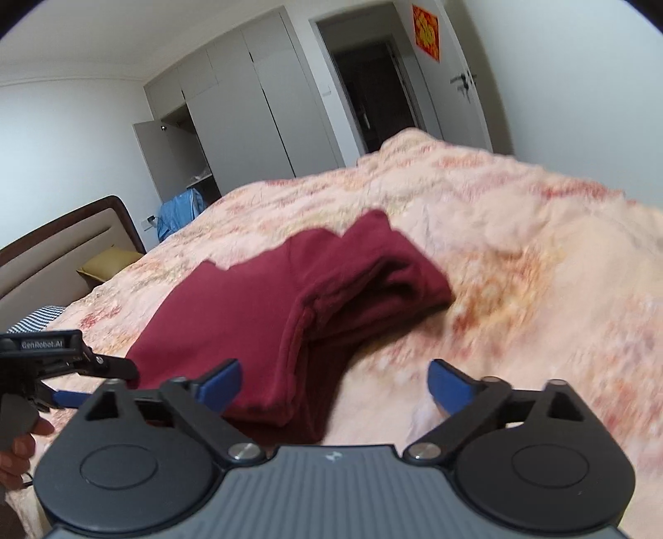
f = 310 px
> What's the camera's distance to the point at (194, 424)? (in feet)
about 0.2 ft
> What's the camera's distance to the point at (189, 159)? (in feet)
about 10.2 ft
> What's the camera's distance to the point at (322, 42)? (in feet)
about 7.2 ft
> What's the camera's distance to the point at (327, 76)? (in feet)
about 7.7 ft
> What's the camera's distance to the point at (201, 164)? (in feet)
about 10.8 ft
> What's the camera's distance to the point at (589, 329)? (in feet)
about 0.4 ft
